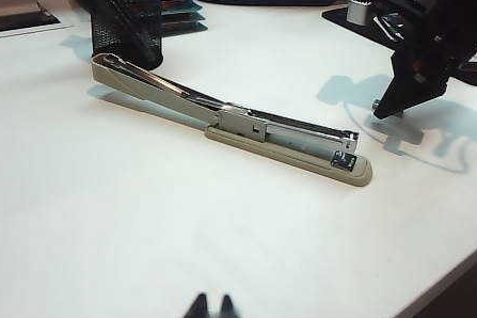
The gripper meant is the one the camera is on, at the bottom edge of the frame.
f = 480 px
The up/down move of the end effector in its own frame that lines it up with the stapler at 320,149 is 16 centimetres down.
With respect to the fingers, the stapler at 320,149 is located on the right.
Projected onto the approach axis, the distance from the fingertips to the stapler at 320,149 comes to 31 centimetres.
